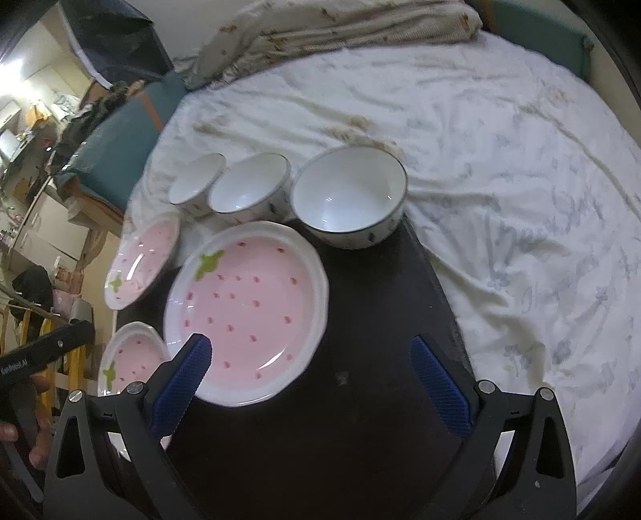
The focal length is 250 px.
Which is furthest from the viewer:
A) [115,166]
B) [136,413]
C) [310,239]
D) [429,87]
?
[115,166]

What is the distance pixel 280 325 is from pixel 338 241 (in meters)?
0.099

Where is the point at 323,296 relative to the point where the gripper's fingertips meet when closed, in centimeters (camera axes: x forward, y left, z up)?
(7.8, -1.0, 1.1)

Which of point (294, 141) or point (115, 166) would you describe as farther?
point (115, 166)

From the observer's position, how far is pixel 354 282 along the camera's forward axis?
0.778ft

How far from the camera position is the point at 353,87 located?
38.2 cm

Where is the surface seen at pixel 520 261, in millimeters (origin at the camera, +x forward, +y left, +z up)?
(165, -193, 4)

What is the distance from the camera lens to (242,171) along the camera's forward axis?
1.058 feet

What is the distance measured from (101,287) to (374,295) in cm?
190.4

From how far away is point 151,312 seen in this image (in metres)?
0.312

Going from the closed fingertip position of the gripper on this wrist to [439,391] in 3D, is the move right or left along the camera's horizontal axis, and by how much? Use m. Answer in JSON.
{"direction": "right", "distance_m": 0.048}

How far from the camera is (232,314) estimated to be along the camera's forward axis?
0.855ft

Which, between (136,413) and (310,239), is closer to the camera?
(136,413)

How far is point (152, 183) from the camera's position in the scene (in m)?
0.474

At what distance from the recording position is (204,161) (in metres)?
0.371

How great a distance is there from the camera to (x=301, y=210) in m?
0.234

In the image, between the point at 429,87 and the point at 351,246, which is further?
the point at 429,87

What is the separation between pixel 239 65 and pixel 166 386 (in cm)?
112.2

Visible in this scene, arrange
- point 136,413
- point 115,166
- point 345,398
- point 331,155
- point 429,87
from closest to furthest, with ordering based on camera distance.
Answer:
point 136,413, point 345,398, point 331,155, point 429,87, point 115,166

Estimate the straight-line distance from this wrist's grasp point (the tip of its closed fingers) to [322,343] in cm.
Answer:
9.8

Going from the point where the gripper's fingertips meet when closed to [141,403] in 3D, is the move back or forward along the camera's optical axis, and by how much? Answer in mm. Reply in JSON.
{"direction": "back", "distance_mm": 73}

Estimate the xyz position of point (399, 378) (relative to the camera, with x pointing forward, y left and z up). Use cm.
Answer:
(18.3, -7.5, -9.5)

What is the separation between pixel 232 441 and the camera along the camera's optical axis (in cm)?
19.6

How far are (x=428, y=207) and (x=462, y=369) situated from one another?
0.680 feet

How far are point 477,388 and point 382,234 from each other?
6.46 inches

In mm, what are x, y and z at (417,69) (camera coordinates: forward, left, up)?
(368, -231, 425)

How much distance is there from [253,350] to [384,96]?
1.429ft
